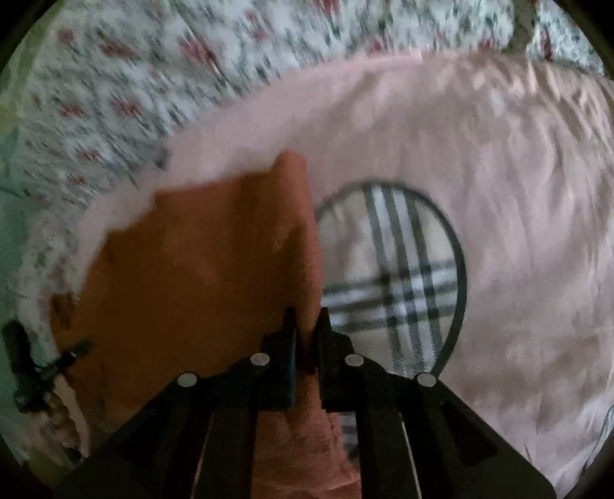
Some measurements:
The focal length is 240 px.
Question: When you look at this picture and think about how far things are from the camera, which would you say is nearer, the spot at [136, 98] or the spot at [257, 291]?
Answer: The spot at [257, 291]

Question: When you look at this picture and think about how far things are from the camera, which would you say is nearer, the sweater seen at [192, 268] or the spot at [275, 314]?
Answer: The spot at [275, 314]

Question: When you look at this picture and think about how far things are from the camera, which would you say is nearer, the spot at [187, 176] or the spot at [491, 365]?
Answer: The spot at [491, 365]

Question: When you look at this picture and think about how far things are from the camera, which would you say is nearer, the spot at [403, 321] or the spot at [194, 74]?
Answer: The spot at [403, 321]

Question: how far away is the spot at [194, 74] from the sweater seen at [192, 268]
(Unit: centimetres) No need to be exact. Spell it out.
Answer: Twenty-two centimetres

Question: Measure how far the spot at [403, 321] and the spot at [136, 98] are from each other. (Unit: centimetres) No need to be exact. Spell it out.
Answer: Thirty-seven centimetres

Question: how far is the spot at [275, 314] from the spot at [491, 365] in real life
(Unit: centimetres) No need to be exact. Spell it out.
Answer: Thirteen centimetres

